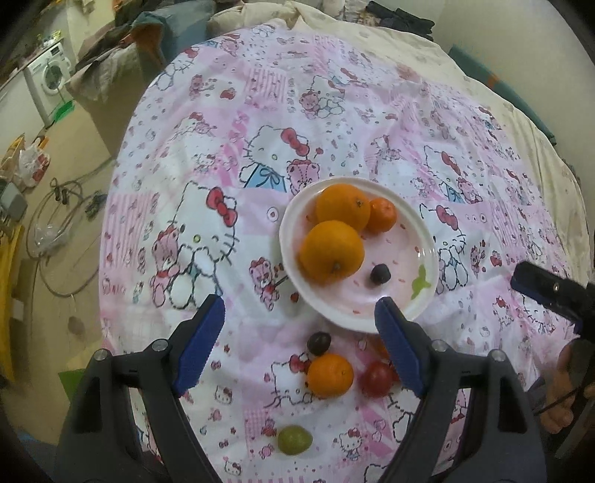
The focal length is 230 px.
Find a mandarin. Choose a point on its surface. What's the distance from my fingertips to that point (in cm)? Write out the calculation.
Where the fingertips would meet: at (298, 298), depth ≈ 13.1 cm
Mandarin: at (382, 214), depth ≈ 26.2 cm
Forward = object depth − fingertip depth = 26.2 − 13.1 = 13.1 cm
Right of the fingertips ≈ 10.0 cm
Down from the fingertips ≈ -6.3 cm
Straight-line distance = √(forward² + right² + down²) = √(13.1² + 10.0² + (-6.3)²) = 17.6 cm
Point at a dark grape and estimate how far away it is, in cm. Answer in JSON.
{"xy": [379, 274], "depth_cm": 24.3}
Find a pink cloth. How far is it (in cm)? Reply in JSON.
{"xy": [334, 123], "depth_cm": 34.7}
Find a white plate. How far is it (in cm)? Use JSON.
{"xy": [420, 237], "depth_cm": 27.3}
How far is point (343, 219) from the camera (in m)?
0.238
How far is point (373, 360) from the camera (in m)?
0.210
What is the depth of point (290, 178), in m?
0.290
